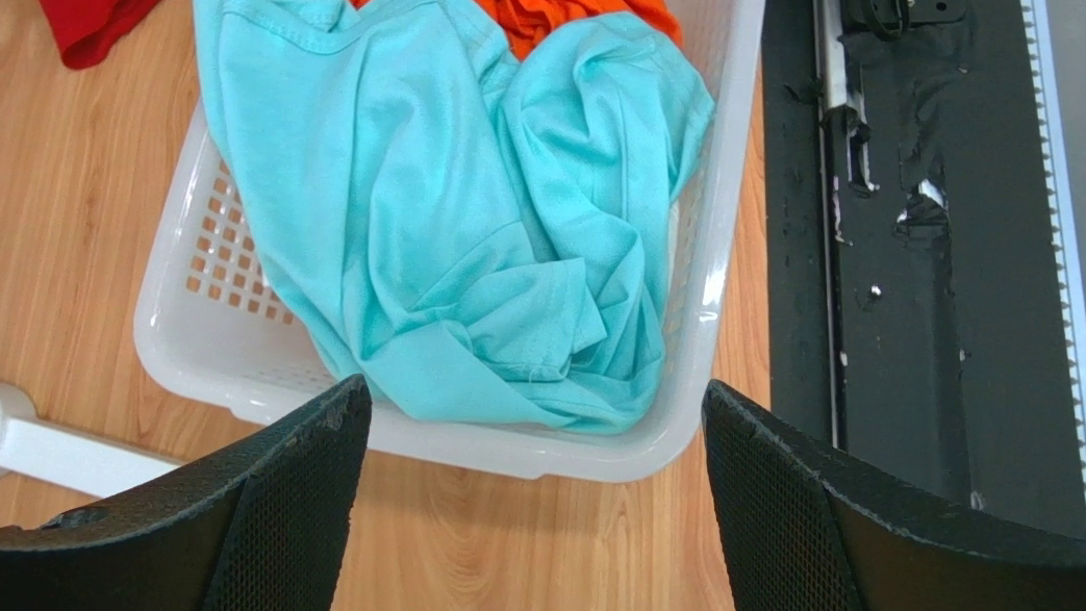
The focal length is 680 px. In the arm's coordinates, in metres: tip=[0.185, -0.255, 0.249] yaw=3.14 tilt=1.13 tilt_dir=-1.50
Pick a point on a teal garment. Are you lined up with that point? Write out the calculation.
Teal garment: pixel (461, 178)
Spot straight below the gripper: (583, 439)
Error right in the picture ≈ -0.055 m
Error up in the picture ≈ 0.118 m
Picture right, in the arm's axes = (cos(yaw), sin(yaw)) = (cos(3.14), sin(3.14)) = (-1.000, 0.002)
Picture up, in the arm's axes = (-sin(yaw), cos(yaw)) = (-0.002, -1.000)
Move = error right * picture right + error up * picture up = -0.055 * (-1.000, 0.002) + 0.118 * (-0.002, -1.000) = (0.055, -0.118) m
New position = tip + move = (0.185, -0.255) + (0.055, -0.118) = (0.240, -0.373) m
Distance to move = sqrt(0.055^2 + (-0.118)^2) = 0.130 m
Lined up (within 0.02 m)? 0.130 >= 0.02, so no
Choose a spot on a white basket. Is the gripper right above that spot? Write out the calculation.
White basket: pixel (225, 350)
Spot straight below the gripper: (583, 439)
Error right in the picture ≈ -0.170 m
Error up in the picture ≈ 0.042 m
Picture right, in the arm's axes = (cos(yaw), sin(yaw)) = (cos(3.14), sin(3.14)) = (-1.000, 0.002)
Picture up, in the arm's axes = (-sin(yaw), cos(yaw)) = (-0.002, -1.000)
Move = error right * picture right + error up * picture up = -0.170 * (-1.000, 0.002) + 0.042 * (-0.002, -1.000) = (0.170, -0.042) m
New position = tip + move = (0.185, -0.255) + (0.170, -0.042) = (0.355, -0.297) m
Distance to move = sqrt(0.170^2 + (-0.042)^2) = 0.175 m
Lined up (within 0.02 m)? 0.175 >= 0.02, so no
